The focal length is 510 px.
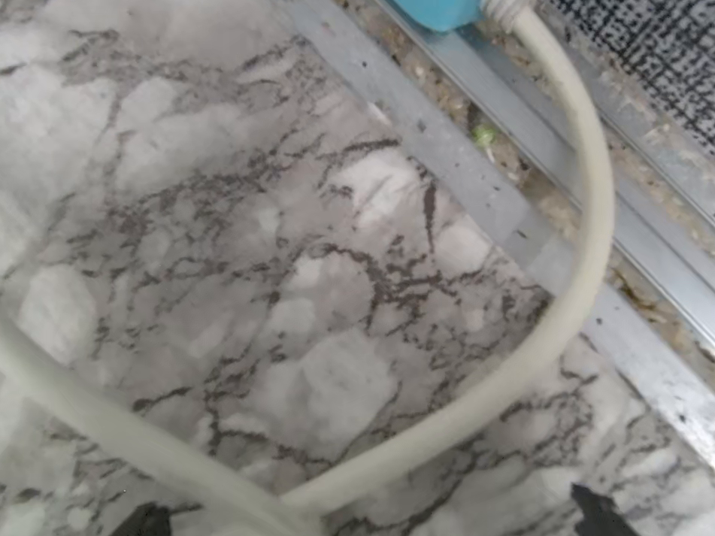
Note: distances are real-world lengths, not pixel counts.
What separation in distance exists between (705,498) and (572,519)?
3.0 centimetres

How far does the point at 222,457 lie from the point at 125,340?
0.035m

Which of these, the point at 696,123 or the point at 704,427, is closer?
the point at 704,427

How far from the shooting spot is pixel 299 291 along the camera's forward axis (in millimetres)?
122

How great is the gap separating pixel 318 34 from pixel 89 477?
0.116 meters

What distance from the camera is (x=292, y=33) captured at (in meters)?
0.131

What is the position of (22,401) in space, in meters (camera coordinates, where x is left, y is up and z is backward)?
(0.080, -0.029, -0.124)

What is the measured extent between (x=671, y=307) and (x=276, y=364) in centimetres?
10.2

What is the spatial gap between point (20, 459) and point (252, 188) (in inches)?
3.17

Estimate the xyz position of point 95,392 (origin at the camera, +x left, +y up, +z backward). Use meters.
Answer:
(0.060, -0.027, -0.119)

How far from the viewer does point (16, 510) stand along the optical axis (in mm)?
121

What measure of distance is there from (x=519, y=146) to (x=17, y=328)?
13.3cm

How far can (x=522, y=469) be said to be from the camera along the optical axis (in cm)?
11.4

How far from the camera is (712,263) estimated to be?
13.8 centimetres

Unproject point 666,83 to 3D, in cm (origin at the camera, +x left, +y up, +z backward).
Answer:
(-9.4, 5.2, -14.8)

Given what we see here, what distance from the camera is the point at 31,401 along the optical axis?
0.407ft

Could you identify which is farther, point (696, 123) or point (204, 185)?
point (696, 123)

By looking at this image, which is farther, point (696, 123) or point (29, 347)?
point (696, 123)

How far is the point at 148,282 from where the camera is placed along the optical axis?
0.125 meters

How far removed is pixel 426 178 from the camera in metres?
0.124

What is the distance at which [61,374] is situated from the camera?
4.68 inches
